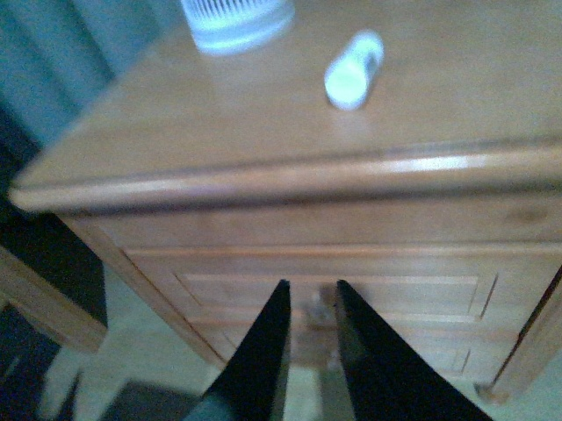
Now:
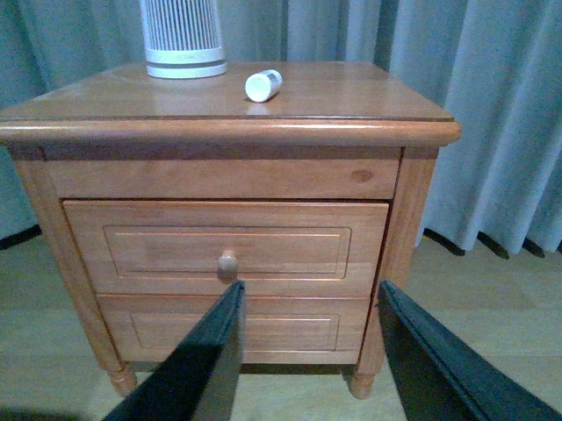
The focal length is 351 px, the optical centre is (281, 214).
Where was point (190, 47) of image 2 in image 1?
[239, 3]
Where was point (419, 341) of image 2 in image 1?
on the gripper
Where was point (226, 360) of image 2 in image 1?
on the gripper
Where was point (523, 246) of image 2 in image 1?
out of view
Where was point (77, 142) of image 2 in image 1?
[114, 206]
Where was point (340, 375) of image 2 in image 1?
hidden
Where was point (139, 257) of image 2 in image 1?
[219, 295]
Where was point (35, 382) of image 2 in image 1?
[159, 361]
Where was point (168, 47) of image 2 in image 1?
[211, 11]
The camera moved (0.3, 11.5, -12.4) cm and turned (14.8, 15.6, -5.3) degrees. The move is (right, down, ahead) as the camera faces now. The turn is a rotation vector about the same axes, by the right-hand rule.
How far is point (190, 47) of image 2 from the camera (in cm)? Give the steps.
Same point in image 1: (239, 3)
Lens distortion: small
With the camera's turn undone = (239, 3) rotated by (-14.8, -15.6, 5.3) degrees = (162, 97)
Parallax in y = 97 − 47 = 50 px
Pixels from centre = 97 − 214 = -117 px
Depth = (focal length × move down − pixels from centre × move ahead) / parallax = (351 × 11.5 − (-117) × (-12.4)) / 50 = (4036.5 − 1450.8) / 50 = 2585.7 / 50 = 51.7 cm
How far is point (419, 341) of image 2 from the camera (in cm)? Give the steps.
Same point in image 1: it moves with the camera, so can't triangulate
Depth by eye ≈ 7.6 cm
